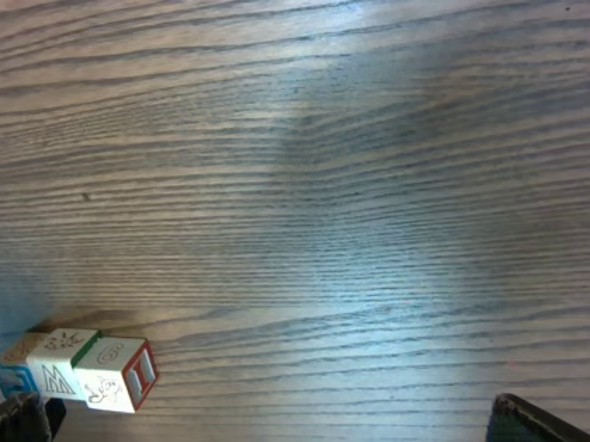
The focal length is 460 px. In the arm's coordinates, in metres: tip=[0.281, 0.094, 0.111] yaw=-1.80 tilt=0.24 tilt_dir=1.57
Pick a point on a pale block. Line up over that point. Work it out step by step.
Pale block: pixel (61, 350)
Going straight down, the gripper lands at: (331, 206)
Gap right in the picture: about -0.142 m
Gap up in the picture: about -0.093 m
Picture right, in the arm's axes = (cos(yaw), sin(yaw)) = (cos(-1.80), sin(-1.80)) = (-0.227, -0.974)
Picture up, in the arm's axes = (-sin(yaw), cos(yaw)) = (0.974, -0.227)
Move = gap right * picture right + gap up * picture up = -0.142 * (-0.227, -0.974) + (-0.093) * (0.974, -0.227) = (-0.058, 0.159) m
Target = tip + move = (0.281, 0.094) + (-0.058, 0.159) = (0.223, 0.253) m
Distance to move = sqrt((-0.058)^2 + 0.159^2) = 0.169 m
Lined up before the move (within 0.02 m)? 0.169 >= 0.02, so no
